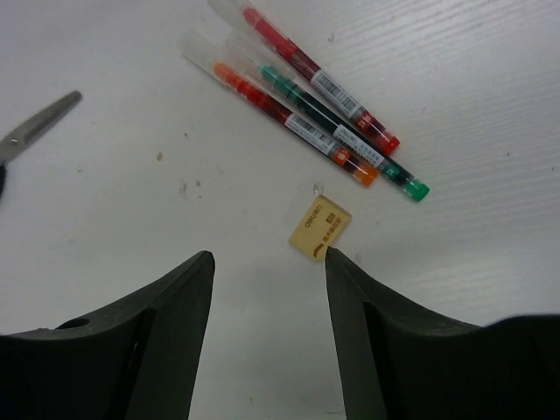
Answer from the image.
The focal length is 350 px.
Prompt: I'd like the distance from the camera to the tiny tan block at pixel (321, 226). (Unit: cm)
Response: Its depth is about 19.4 cm.

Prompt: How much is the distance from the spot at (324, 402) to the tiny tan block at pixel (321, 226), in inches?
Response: About 4.7 in.

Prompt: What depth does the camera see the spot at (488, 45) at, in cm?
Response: About 16.6 cm from the camera.

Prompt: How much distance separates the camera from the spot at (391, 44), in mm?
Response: Estimated at 179 mm.

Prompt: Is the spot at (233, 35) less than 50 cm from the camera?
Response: yes

